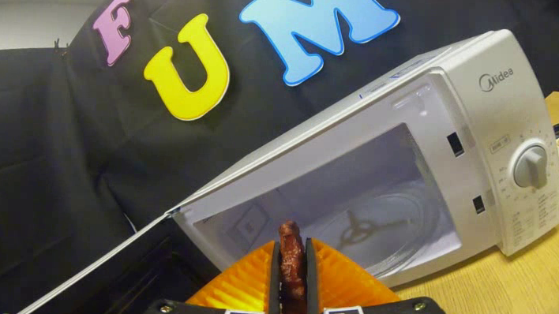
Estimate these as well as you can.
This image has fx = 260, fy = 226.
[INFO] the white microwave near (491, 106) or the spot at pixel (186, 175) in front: the white microwave near (491, 106)
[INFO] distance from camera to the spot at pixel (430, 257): 211 mm
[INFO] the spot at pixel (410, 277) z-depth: 226 mm
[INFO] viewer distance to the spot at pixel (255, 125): 669 mm
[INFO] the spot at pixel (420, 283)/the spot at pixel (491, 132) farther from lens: the spot at pixel (420, 283)
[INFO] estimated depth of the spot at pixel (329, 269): 105 mm
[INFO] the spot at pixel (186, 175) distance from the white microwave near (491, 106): 794 mm
